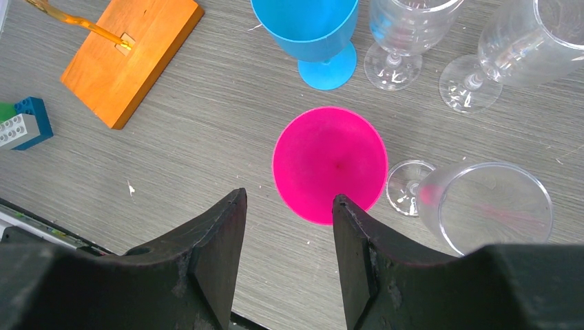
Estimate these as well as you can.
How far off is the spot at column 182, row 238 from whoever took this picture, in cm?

8.8 cm

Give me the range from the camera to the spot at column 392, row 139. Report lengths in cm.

36.0 cm

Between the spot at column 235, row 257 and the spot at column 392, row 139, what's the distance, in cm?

28.6 cm

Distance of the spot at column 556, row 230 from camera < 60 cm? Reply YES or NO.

YES

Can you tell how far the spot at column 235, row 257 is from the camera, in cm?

12.3 cm

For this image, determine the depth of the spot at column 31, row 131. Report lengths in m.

0.433 m

